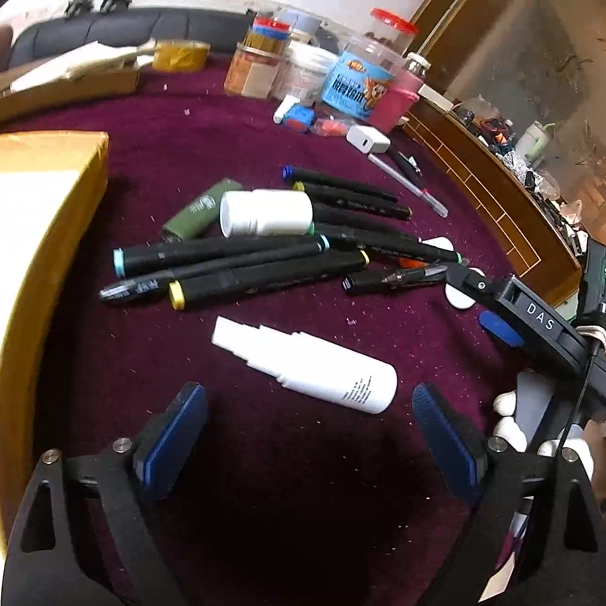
Would it be a mistake to describe the green tube as being to the right of the pink flask in this photo? Return JSON. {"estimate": "yes"}
If this photo were rotated a quarter turn anticlockwise, which part would the pink flask end up in, bottom or top? Return JSON. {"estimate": "top"}
Placing cropped thumbnails of the white spray bottle near column 305, row 368 and the green tube side by side in their original left-to-right order, which would be at the right end, the white spray bottle near column 305, row 368 or the green tube? Return JSON. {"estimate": "the white spray bottle"}
